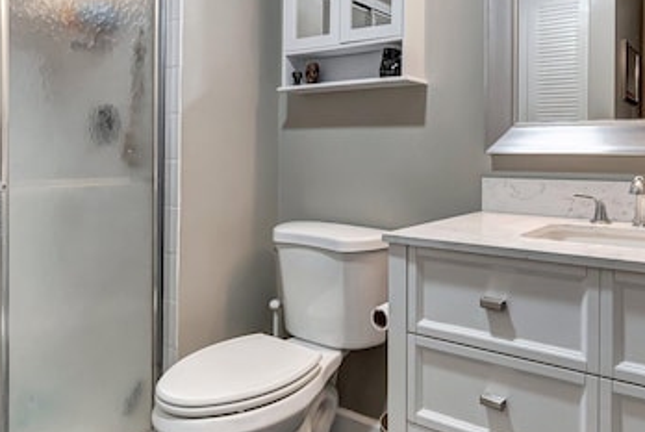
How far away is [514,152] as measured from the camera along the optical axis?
154cm

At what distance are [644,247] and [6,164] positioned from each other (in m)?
1.67

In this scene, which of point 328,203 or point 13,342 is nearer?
point 13,342

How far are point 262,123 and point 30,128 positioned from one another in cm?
79

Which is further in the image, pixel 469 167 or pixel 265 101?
pixel 265 101

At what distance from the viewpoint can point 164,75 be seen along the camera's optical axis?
187cm

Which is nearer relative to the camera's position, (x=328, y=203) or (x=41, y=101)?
(x=41, y=101)

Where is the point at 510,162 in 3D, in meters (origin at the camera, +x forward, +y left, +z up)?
(1.58, -0.58, 0.17)

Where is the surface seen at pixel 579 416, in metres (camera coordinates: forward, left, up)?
(1.02, -0.50, -0.38)

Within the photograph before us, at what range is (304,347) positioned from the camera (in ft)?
5.64

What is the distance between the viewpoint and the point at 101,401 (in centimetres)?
186

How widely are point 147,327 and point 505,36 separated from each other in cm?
151

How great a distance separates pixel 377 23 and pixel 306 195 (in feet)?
2.38

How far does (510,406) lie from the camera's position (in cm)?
111

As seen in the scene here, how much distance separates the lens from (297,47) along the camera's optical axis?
1.90 m

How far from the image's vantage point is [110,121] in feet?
5.88

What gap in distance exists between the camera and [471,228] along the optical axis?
50.3 inches

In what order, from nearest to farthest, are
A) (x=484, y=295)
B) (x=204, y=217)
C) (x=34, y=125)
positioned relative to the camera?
(x=484, y=295), (x=34, y=125), (x=204, y=217)

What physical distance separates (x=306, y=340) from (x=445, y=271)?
76cm

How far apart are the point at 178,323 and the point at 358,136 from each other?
888 mm

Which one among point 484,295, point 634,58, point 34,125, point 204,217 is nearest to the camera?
point 484,295

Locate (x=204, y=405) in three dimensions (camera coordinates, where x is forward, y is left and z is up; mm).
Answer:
(1375, 271, -446)

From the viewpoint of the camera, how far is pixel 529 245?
1.05 meters
